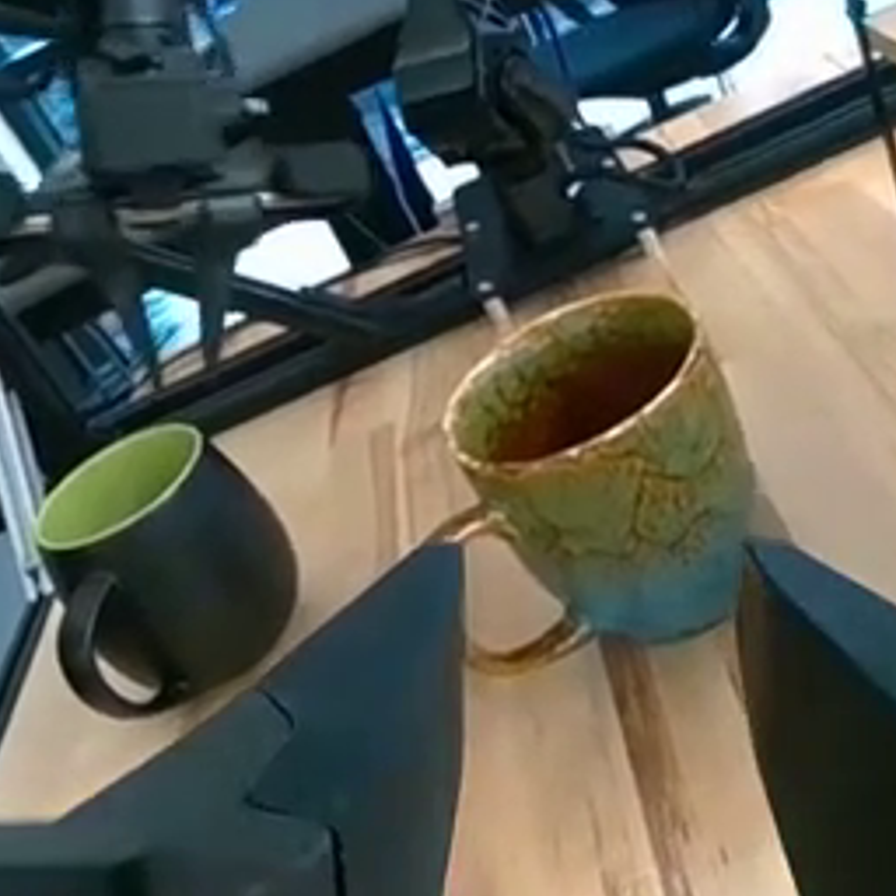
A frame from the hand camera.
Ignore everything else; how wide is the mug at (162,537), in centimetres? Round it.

Somewhere near 10 centimetres.

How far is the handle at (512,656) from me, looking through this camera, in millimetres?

It's roughly 456 millimetres from the lens.

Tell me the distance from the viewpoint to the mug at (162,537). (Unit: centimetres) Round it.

The mug at (162,537) sits about 48 centimetres away.

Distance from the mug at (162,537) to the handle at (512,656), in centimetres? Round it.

Approximately 16 centimetres.

